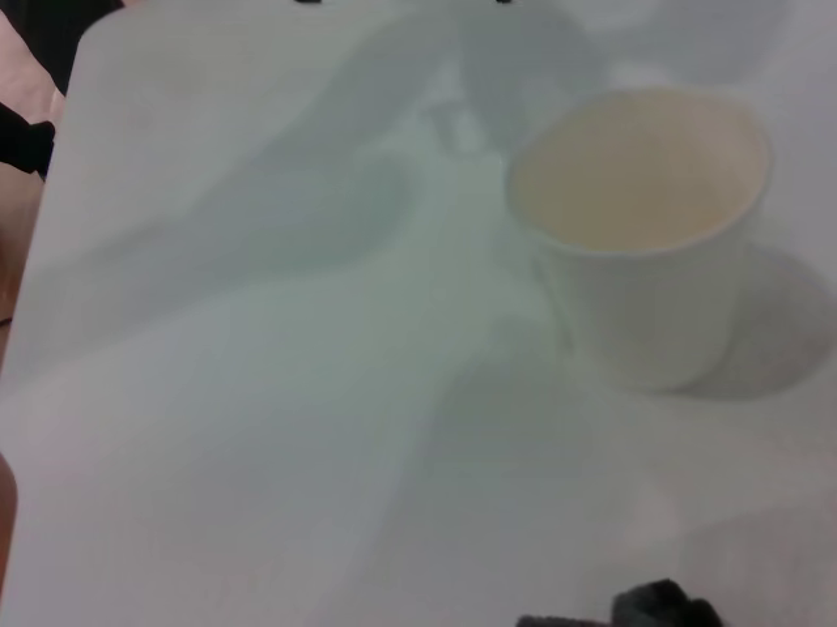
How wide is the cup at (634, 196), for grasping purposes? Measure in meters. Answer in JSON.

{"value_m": 0.069}

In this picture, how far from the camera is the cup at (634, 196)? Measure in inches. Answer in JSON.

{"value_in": 10.8}

